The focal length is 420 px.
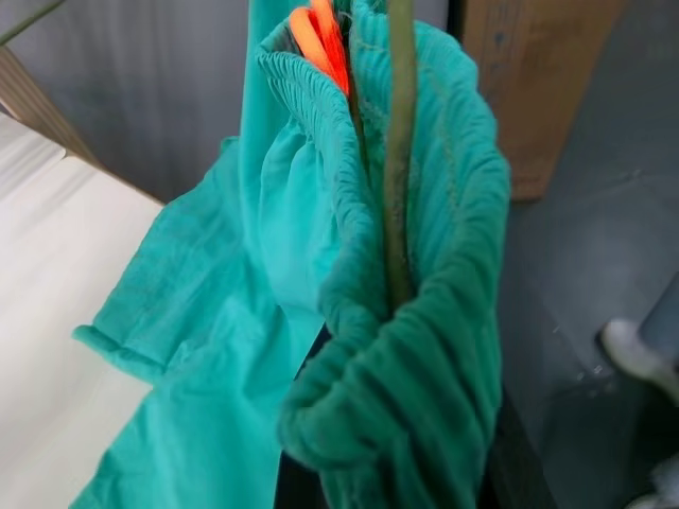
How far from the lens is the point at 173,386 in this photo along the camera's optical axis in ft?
0.78

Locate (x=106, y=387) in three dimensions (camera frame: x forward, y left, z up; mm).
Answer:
(289, 158, -92)

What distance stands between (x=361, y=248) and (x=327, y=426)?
2.9cm

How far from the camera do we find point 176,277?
297 millimetres

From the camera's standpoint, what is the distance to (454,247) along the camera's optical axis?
64mm

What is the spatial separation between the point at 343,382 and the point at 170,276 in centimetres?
26.4

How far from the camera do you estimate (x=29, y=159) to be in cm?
45.3

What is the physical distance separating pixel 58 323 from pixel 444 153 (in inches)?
13.76

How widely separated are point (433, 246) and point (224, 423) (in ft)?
0.65

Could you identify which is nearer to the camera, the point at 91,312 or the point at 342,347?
the point at 342,347

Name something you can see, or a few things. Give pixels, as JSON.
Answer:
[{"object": "orange tag", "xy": [319, 32]}, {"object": "thin wire hanger", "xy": [400, 159]}]

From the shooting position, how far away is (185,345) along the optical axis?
27.7 centimetres

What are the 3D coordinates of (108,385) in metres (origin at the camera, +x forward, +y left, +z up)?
(0.290, 0.157, -0.091)

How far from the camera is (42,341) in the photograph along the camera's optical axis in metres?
0.32

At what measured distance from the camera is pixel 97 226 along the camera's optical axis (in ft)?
1.24

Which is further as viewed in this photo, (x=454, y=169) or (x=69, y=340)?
(x=69, y=340)

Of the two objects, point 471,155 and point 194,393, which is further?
point 194,393

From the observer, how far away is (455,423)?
6.0 centimetres
